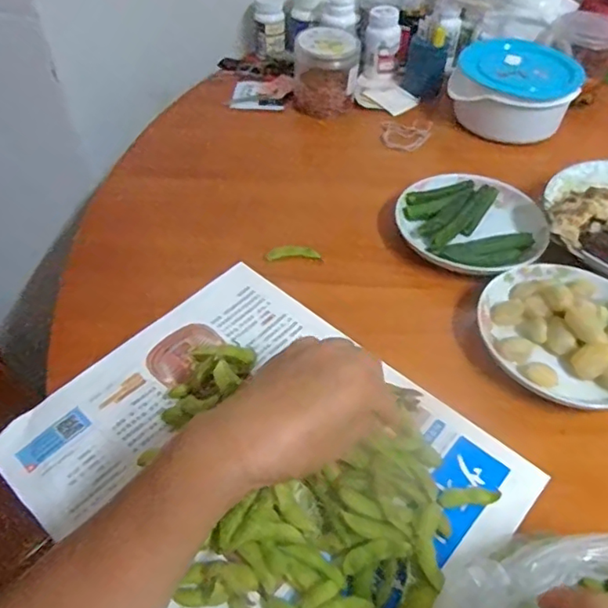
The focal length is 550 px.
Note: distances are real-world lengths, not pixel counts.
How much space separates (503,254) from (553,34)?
440mm

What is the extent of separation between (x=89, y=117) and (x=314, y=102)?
15.13 inches

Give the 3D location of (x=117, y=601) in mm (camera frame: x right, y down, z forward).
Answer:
(-98, 157, 292)

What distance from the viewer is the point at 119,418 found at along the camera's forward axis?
0.446 meters

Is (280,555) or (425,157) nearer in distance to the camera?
(280,555)

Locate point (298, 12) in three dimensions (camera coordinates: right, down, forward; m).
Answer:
(-0.008, -0.437, 0.830)

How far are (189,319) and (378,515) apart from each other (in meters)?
0.246

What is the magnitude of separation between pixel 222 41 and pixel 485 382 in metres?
0.738

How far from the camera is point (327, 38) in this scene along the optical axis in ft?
2.440

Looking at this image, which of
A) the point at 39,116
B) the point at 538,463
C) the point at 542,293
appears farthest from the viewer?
the point at 39,116

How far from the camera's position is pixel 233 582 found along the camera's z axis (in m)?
0.353

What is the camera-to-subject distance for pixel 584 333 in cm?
47.2

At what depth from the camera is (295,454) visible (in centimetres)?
31.5

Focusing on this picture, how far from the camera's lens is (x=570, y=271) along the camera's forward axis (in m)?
0.528

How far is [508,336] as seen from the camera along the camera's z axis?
488mm

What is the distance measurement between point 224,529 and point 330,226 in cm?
34.7

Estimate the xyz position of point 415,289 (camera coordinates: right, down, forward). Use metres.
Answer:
(0.111, -0.014, 0.549)

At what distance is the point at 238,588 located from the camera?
1.155 feet

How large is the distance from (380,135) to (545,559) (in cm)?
55.7

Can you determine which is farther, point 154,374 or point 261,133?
point 261,133

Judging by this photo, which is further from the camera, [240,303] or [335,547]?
[240,303]

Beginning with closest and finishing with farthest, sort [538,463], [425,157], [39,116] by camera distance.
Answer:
[538,463] → [425,157] → [39,116]

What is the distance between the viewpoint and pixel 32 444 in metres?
0.432
